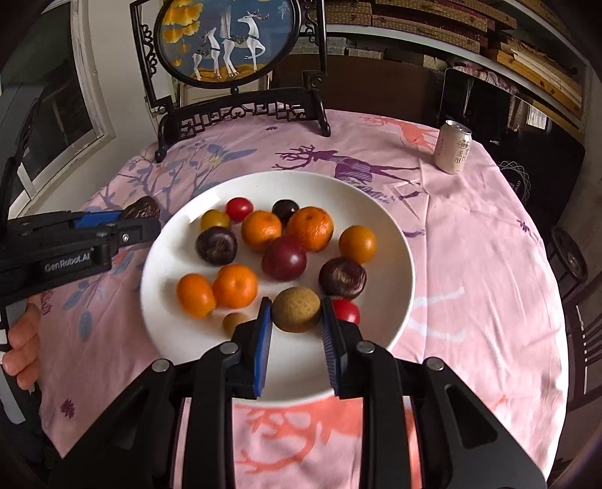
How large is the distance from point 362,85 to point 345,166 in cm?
84.3

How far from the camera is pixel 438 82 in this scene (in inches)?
27.67

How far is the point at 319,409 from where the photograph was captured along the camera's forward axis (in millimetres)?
145

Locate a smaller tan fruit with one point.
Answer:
(233, 323)

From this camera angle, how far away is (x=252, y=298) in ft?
0.617

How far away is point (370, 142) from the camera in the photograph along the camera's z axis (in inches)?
16.27

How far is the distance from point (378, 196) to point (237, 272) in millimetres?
208

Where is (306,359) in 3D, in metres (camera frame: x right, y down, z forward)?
(0.007, 0.089, 0.166)

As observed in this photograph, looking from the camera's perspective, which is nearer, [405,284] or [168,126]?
[405,284]

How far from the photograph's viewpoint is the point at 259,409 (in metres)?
0.145

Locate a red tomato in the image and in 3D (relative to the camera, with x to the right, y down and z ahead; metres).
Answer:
(346,311), at (0.036, 0.048, 0.162)

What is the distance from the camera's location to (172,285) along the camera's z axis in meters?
0.207

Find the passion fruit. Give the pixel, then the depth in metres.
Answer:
(143, 208), 0.150 metres

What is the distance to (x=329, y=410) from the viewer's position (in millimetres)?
143

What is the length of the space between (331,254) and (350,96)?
3.358 ft

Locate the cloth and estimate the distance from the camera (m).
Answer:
[470,263], 0.217 m

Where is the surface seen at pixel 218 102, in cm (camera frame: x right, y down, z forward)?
(-17.7, -31.6, 41.8)

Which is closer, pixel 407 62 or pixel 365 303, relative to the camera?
pixel 365 303

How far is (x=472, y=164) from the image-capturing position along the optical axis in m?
0.369

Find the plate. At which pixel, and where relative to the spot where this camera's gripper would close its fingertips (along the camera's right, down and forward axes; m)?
(391,222), offset (0.093, -0.060, 0.091)

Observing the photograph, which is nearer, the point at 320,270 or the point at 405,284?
the point at 405,284

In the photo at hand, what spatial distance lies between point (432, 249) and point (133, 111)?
5.089 feet
